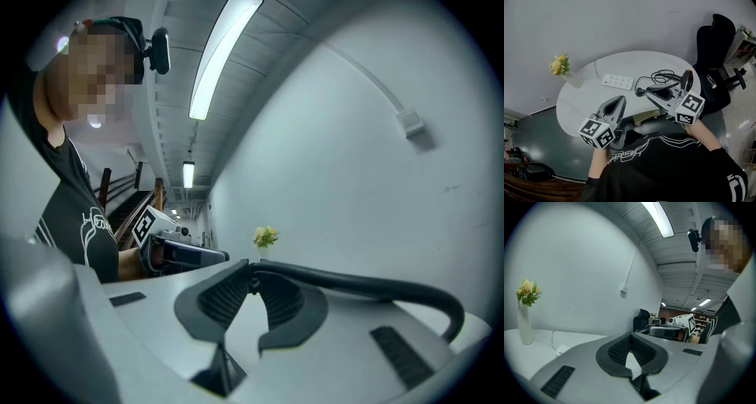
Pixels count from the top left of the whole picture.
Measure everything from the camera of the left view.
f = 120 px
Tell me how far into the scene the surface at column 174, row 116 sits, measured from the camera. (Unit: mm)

Approximately 1221 millimetres.

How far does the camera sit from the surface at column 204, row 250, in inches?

Approximately 6.6 inches.

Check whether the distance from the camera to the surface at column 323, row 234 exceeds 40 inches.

No.

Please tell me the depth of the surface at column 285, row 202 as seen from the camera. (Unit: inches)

Approximately 32.1 inches.

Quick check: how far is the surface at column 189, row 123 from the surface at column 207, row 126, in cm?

Approximately 27.0 centimetres.

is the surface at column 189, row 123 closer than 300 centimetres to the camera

Yes.

